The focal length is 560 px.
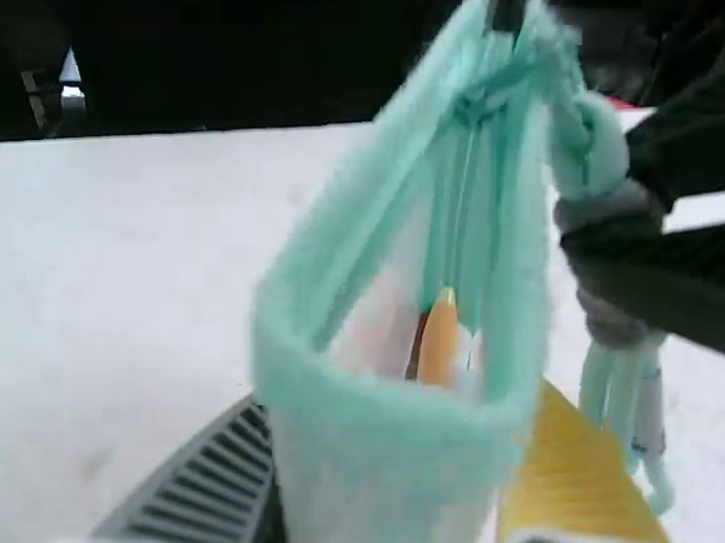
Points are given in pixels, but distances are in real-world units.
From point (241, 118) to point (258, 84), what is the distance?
0.050 metres

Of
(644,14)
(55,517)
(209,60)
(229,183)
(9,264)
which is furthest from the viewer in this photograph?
(644,14)

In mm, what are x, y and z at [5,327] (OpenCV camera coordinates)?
(-198, 31, 316)

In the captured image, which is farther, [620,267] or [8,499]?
[8,499]

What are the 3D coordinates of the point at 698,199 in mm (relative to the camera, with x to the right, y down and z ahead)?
(286, -61, 484)

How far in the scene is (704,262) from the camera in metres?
0.083

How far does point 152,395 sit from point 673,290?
267 mm

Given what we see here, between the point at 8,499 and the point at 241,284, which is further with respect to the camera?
the point at 241,284

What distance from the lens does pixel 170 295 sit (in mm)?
346

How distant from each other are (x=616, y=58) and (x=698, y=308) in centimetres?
215.1

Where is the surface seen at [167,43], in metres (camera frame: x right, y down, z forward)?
(-0.214, -0.250, 0.619)

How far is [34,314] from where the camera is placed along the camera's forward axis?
0.325 metres

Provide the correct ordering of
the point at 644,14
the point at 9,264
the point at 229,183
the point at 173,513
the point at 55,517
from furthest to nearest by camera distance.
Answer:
1. the point at 644,14
2. the point at 229,183
3. the point at 9,264
4. the point at 55,517
5. the point at 173,513

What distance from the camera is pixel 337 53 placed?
26.34 inches

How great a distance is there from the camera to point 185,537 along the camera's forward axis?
3.19 inches

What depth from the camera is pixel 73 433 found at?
27.4 cm

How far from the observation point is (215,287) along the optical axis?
1.163ft

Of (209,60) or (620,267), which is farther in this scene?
(209,60)

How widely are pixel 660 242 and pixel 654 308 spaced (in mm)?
11

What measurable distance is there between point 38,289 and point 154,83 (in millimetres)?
400

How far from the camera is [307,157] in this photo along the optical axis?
472 millimetres

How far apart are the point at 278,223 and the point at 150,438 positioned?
7.07 inches

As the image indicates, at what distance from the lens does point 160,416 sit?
0.286 metres
